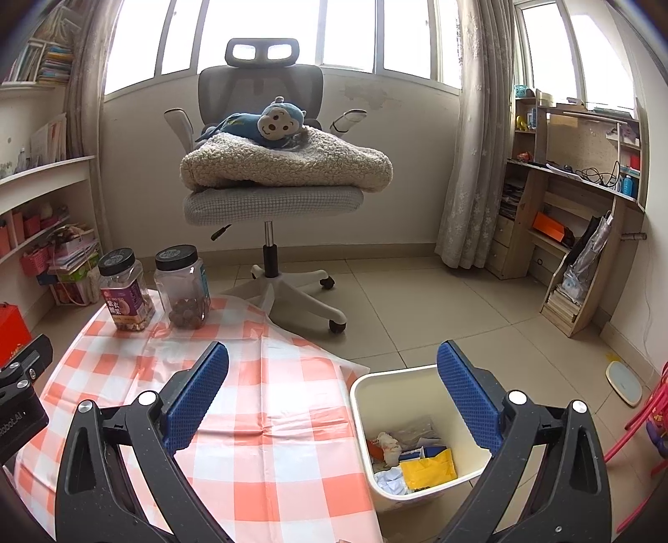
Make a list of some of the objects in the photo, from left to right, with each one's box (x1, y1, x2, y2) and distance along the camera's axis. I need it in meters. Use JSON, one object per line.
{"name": "clear jar with black lid", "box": [98, 248, 155, 331], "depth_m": 0.397}
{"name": "clear jar with black lid", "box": [154, 245, 210, 329], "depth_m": 0.433}
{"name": "gray office chair", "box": [165, 38, 366, 333], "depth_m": 0.800}
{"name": "blue monkey plush toy", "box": [196, 96, 306, 148], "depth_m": 0.557}
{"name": "white trash bin", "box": [351, 365, 491, 513], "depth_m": 0.428}
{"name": "yellow packet", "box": [400, 449, 457, 490], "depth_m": 0.328}
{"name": "gray curtain", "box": [436, 0, 514, 268], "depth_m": 1.257}

